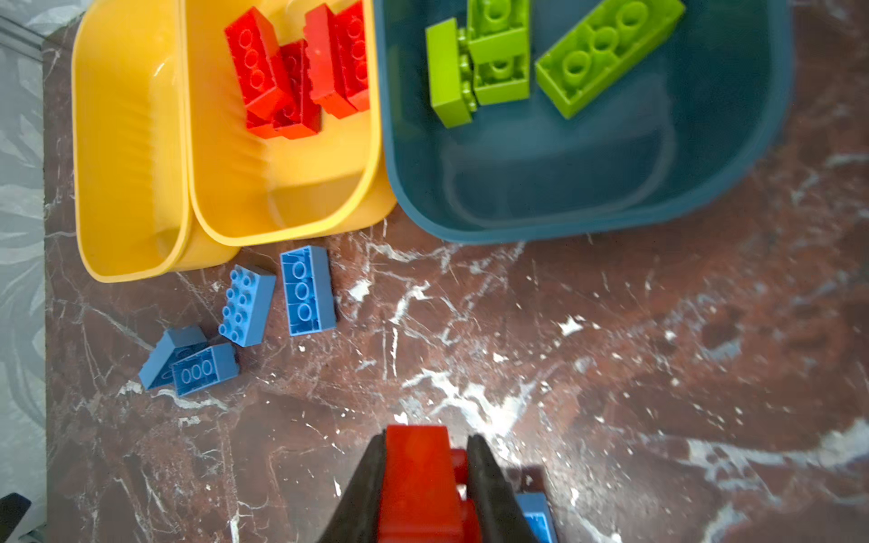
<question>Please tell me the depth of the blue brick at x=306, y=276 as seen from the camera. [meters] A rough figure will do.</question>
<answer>Roughly 0.25 m.</answer>
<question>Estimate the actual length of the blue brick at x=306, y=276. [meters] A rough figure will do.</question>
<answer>Roughly 0.06 m.</answer>
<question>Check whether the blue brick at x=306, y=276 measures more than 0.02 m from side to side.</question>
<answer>Yes.</answer>
